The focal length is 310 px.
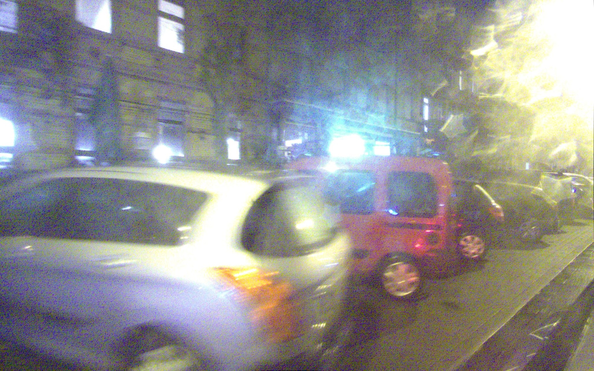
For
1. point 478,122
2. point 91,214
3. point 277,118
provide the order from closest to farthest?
1. point 91,214
2. point 277,118
3. point 478,122

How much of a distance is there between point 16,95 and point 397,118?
61.4 feet

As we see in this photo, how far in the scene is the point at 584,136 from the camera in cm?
3703

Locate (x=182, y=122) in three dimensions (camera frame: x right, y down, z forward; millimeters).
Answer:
(-4118, -2136, 11492)

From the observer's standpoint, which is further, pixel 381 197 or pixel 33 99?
pixel 33 99

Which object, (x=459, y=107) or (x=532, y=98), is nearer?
(x=459, y=107)

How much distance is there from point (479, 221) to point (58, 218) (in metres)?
6.12

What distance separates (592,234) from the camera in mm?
8819

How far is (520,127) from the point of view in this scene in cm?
3745

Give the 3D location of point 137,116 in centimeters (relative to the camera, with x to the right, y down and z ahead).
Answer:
(-525, -215, 1038)

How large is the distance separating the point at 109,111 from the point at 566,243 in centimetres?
1174

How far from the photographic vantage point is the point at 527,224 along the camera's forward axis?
7500 millimetres

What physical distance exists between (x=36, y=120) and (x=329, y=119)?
11990 millimetres

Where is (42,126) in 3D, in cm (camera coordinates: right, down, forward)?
(-717, -153, 880)

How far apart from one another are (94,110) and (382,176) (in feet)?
25.5

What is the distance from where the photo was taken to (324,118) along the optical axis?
15.6 m

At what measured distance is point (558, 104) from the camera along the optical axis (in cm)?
5046

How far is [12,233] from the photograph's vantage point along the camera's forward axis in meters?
2.38

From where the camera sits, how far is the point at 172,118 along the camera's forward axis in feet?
44.5

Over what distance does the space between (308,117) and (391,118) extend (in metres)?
7.54

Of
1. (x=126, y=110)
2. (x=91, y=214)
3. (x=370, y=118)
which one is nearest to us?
(x=91, y=214)

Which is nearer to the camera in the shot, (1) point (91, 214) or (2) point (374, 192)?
(1) point (91, 214)

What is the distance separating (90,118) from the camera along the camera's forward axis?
26.3ft
